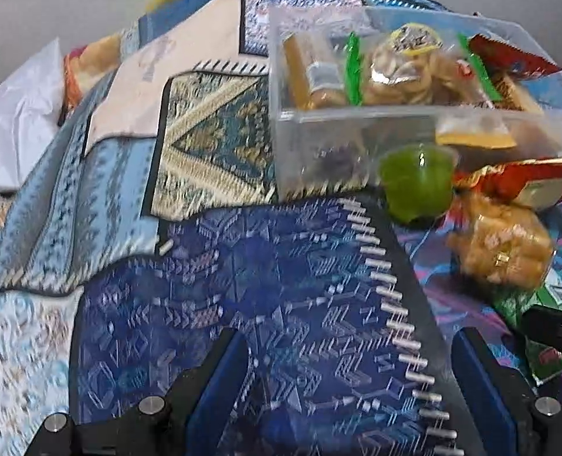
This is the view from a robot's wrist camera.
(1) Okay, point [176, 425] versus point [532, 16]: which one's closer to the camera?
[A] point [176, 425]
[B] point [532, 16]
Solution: A
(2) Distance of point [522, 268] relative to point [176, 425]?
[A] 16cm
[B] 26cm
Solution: A
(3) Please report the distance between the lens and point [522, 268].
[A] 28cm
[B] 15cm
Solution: B
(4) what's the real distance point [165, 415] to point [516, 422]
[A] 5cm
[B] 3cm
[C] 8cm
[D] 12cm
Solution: C
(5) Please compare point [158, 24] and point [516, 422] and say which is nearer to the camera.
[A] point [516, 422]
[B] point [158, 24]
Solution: A
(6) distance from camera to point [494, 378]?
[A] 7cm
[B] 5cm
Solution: A
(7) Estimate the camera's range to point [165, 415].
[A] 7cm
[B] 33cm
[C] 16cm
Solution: A
